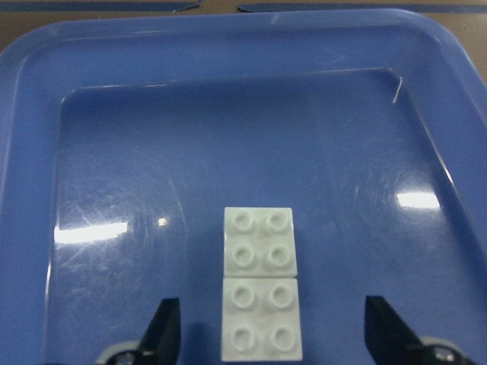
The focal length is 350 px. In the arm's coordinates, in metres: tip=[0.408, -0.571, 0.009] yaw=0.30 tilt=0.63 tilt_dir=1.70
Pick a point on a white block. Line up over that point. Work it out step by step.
White block: pixel (261, 327)
Going straight down, the gripper lands at: (271, 309)
Error right in the image ~ -0.007 m
Error up in the image ~ -0.009 m
Image right, in the arm's axes = (cos(yaw), sin(yaw)) = (cos(0.30), sin(0.30)) = (0.955, 0.296)
Image up, in the arm's axes = (-sin(yaw), cos(yaw)) = (-0.296, 0.955)
Move = error right * image right + error up * image up = -0.007 * (0.955, 0.296) + (-0.009) * (-0.296, 0.955) = (-0.004, -0.011) m
Goal = tip + move = (0.408, -0.571) + (-0.004, -0.011) = (0.404, -0.582) m
Distance to move = sqrt((-0.004)**2 + (-0.011)**2) = 0.012 m
Lined up already (within 0.02 m)? 0.012 < 0.02, so yes
